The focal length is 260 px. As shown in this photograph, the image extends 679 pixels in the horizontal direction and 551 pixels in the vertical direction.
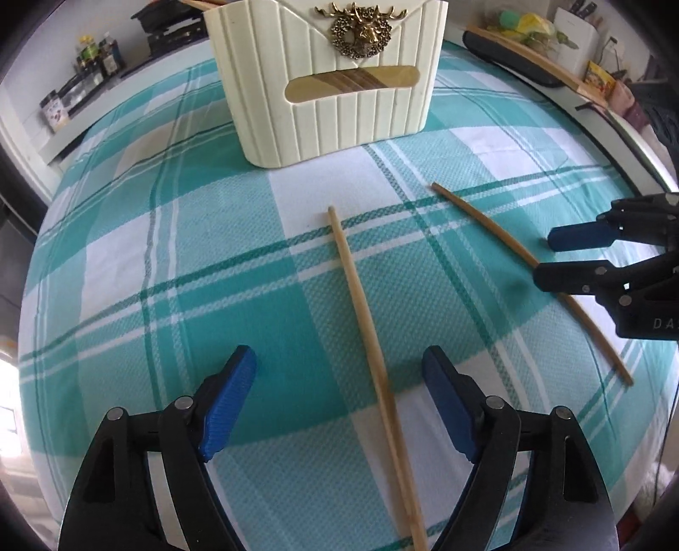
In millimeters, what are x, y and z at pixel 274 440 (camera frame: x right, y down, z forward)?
(-28, 72, 100)

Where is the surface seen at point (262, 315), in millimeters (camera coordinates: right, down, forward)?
(-37, 18, 126)

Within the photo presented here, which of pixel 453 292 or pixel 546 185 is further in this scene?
pixel 546 185

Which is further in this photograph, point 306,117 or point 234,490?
point 306,117

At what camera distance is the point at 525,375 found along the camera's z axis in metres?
0.106

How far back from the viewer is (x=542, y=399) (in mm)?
99

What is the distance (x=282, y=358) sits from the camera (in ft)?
0.384

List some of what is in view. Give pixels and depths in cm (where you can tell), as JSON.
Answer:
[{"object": "gold deer-head badge", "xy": [361, 31]}, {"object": "cream ribbed holder", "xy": [326, 85], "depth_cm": 12.7}]

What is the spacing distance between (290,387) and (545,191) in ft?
0.812

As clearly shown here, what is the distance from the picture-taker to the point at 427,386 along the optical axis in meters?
0.106

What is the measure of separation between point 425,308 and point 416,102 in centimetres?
15.3

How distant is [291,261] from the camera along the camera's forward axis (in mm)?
139

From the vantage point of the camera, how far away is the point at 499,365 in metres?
0.110

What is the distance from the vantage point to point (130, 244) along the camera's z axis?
5.86 inches

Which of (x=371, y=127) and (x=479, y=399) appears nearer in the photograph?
(x=479, y=399)

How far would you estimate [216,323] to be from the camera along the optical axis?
0.408 ft

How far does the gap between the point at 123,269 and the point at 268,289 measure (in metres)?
0.117
